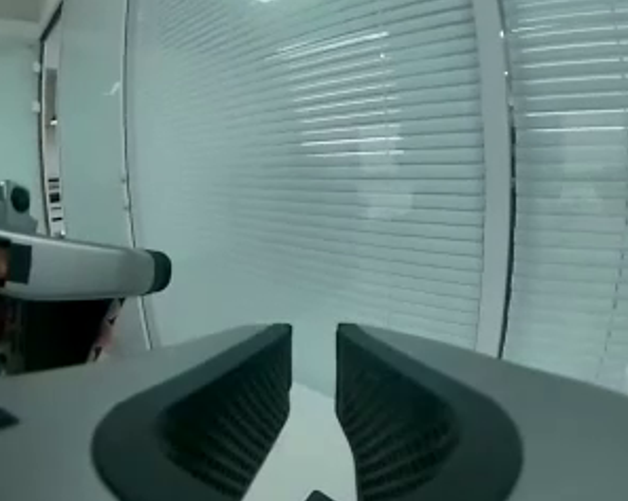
Input: What depth would a depth sensor at the camera report for pixel (457, 159)?
Output: Looks like 424mm.
Input: Report the depth value at pixel (256, 98).
Output: The camera is 603mm from pixel (256, 98).
Input: Is pixel (235, 273) at less than 600mm from the camera? (Y/N)
Output: N
Input: Distance of pixel (442, 77) from the lens?
Output: That's 398mm.
Input: Please compare pixel (72, 174) and pixel (574, 339) and say which is nearer to the camera.
Output: Pixel (574, 339) is the nearer one.
